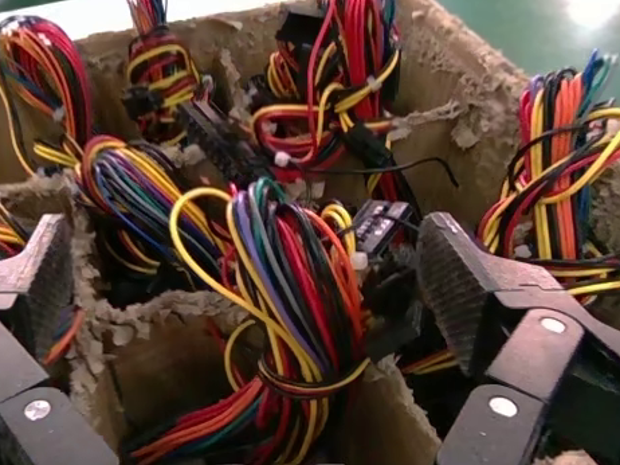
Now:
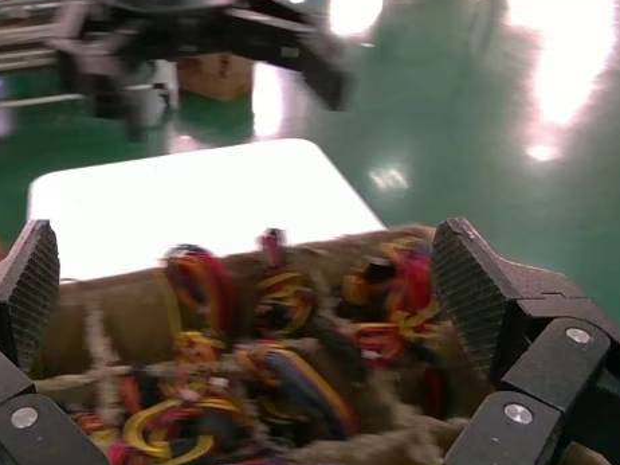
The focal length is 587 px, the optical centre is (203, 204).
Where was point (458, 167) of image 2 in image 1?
[491, 15]
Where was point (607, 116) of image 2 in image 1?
out of view
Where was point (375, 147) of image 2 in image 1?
out of view
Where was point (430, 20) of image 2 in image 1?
out of view
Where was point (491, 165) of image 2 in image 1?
[531, 12]
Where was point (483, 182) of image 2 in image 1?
[520, 31]
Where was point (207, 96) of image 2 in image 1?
out of view
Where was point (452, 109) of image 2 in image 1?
out of view
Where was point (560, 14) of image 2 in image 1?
out of view
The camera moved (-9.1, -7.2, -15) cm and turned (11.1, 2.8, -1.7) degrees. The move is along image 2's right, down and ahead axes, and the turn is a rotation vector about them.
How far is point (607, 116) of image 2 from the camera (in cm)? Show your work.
In image 1: out of view, so can't triangulate
Depth ≈ 252.7 cm
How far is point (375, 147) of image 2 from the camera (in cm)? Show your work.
In image 1: out of view, so can't triangulate
Depth ≈ 243.2 cm
